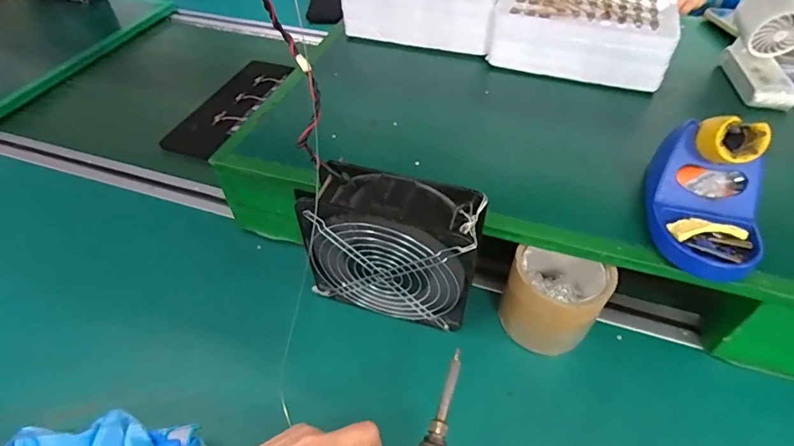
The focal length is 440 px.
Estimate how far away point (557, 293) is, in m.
0.380
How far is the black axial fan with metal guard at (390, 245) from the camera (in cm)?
41.0
